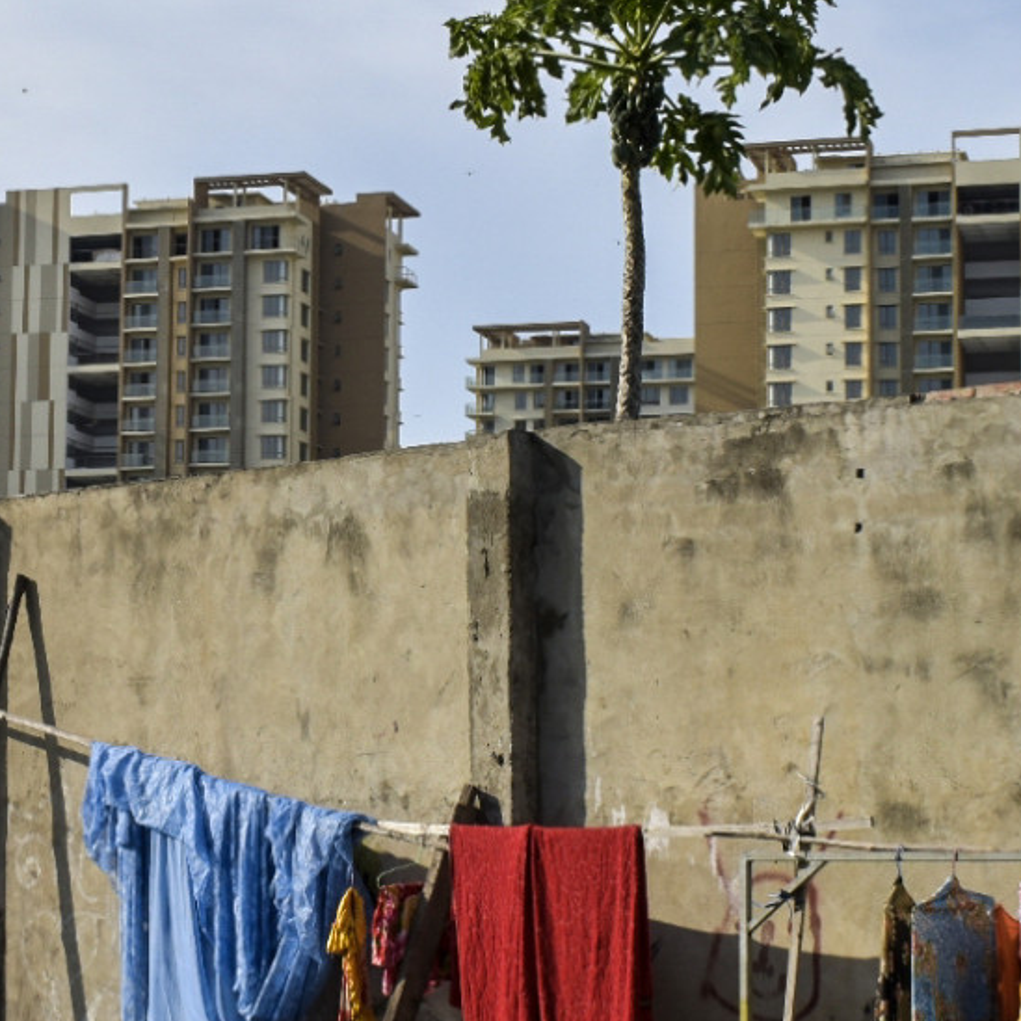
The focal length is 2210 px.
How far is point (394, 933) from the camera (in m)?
7.016
